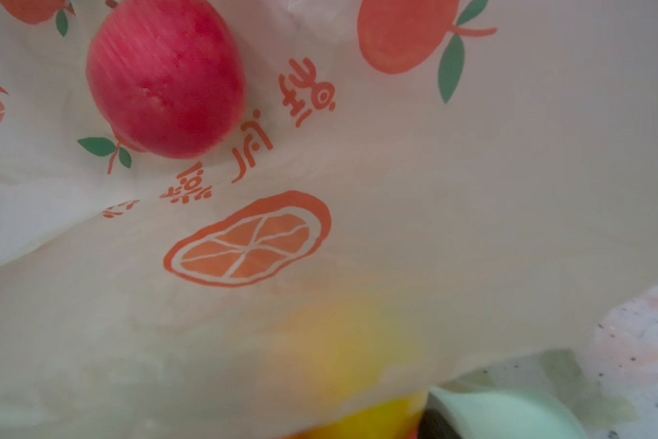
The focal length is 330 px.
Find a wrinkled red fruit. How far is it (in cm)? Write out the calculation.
Position in the image: (165, 74)
Edges: (106, 119), (227, 28)
Size in pixels = √((227 - 106)² + (119 - 28)²) = 151 px
True size ≈ 5.8 cm
Depth = focal length · true size / size in pixels = 330 · 5.8 / 151 = 12.7 cm
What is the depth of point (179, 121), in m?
0.126
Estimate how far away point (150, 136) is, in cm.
12.9
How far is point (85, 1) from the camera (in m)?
0.174
